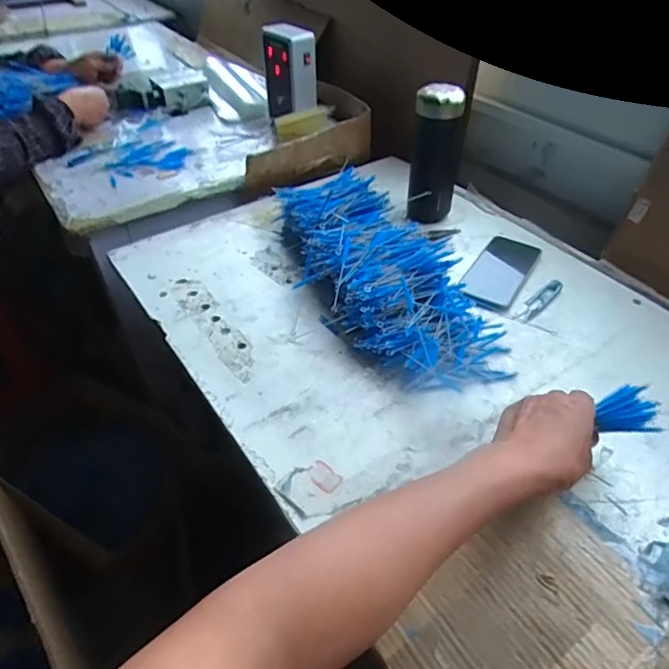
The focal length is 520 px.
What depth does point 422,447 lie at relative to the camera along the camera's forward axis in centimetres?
55.7

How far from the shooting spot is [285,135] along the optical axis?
42.97 inches

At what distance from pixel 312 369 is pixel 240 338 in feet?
0.37

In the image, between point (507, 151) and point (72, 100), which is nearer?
point (507, 151)

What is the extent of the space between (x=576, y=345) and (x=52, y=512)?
95.0cm

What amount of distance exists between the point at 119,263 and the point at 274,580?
0.68 m

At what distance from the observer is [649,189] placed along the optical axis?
0.77 m

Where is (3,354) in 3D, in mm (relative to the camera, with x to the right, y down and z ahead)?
(-950, 56, 1492)

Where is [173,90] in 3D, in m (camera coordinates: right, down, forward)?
(-0.391, -0.593, 1.262)

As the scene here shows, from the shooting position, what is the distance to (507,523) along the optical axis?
1.606ft

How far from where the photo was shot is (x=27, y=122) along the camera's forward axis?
1051 millimetres

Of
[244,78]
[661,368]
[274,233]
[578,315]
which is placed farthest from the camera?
[244,78]

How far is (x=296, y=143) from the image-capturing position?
989 millimetres

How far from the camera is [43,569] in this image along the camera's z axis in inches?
36.60

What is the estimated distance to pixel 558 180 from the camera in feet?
3.19

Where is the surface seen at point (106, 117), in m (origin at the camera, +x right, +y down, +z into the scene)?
(-0.528, -0.504, 1.207)

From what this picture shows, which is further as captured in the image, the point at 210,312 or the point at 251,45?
the point at 251,45

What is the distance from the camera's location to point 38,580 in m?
0.91

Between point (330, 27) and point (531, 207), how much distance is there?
0.68 meters

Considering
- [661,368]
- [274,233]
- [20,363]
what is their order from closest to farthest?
1. [661,368]
2. [274,233]
3. [20,363]

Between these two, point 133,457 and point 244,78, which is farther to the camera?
point 244,78

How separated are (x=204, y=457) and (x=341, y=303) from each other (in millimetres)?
519

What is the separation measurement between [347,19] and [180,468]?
1.09 metres
